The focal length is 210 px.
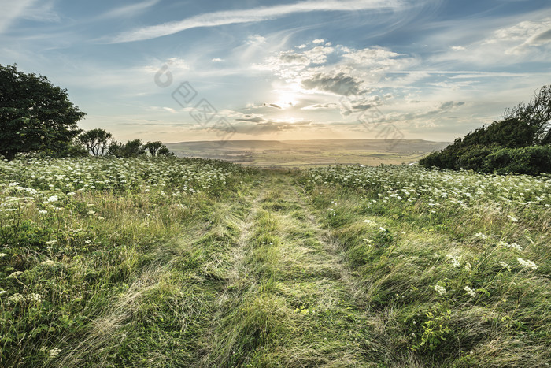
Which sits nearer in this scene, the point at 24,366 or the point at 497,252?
the point at 24,366

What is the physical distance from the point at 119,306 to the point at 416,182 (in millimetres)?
12505

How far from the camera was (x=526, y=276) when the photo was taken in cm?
372

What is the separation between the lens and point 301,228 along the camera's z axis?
6.99m

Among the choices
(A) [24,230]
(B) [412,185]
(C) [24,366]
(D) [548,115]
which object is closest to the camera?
(C) [24,366]

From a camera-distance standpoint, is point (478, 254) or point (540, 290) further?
point (478, 254)

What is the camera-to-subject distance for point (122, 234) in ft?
15.9

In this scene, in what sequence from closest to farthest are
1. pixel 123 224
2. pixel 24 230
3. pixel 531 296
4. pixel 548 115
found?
pixel 531 296, pixel 24 230, pixel 123 224, pixel 548 115

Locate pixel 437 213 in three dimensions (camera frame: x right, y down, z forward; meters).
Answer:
(5.56, 1.03, 7.11)

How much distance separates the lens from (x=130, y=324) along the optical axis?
2857mm

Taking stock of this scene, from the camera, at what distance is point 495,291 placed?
3.43 metres

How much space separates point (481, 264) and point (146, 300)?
6102mm

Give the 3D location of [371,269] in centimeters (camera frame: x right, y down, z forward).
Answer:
(202, 178, 434)

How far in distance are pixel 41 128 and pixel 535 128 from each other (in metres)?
52.7

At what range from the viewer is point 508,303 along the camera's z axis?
322cm

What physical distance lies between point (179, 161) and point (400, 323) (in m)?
20.1

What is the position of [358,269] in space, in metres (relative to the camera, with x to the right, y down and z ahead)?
(1.82, 1.88, 4.53)

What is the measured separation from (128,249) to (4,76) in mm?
34683

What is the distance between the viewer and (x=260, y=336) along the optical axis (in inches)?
111

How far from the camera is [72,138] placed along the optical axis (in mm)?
30422

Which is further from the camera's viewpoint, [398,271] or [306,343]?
[398,271]

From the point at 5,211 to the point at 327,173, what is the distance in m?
15.8

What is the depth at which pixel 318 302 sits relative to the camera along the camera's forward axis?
11.7 ft
